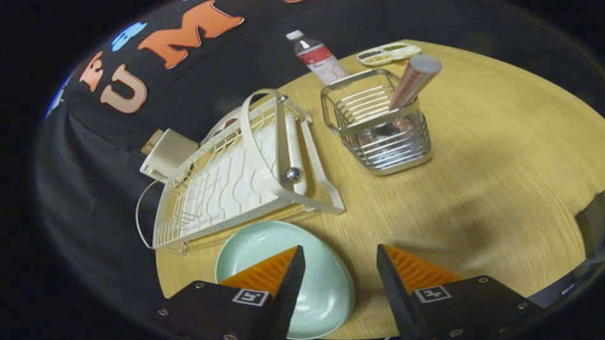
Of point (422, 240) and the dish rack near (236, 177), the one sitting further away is the dish rack near (236, 177).
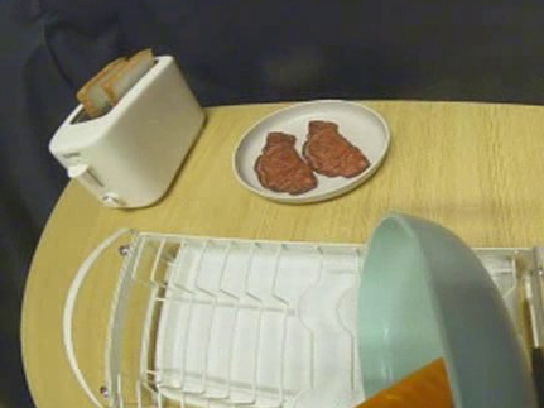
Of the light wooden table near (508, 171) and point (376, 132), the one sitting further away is point (376, 132).
